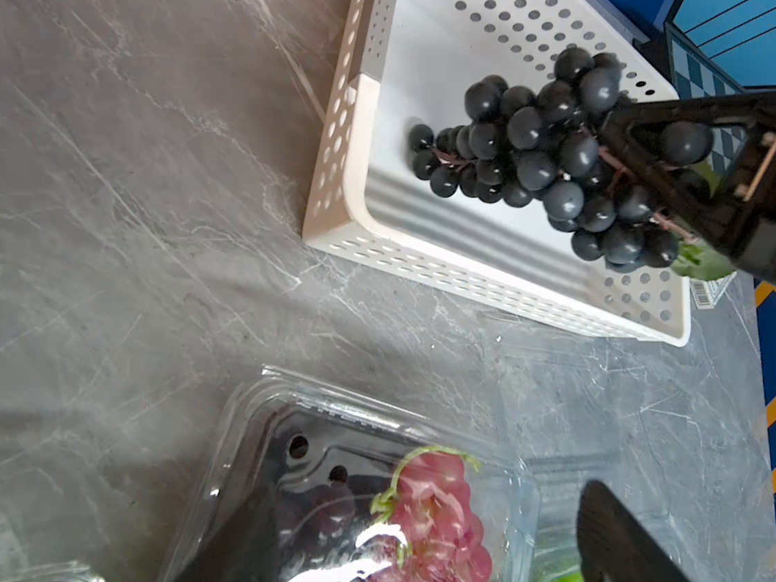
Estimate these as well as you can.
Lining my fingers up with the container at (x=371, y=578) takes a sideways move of 0.025 m to the left.
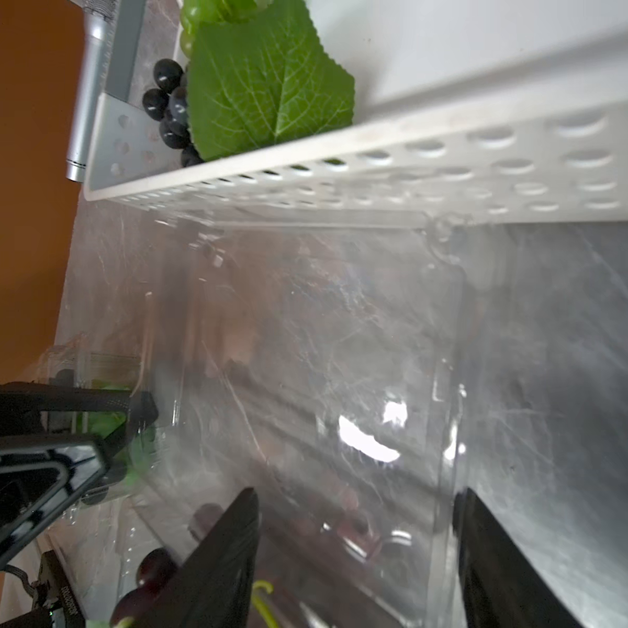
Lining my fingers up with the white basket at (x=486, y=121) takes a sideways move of 0.023 m to the right.
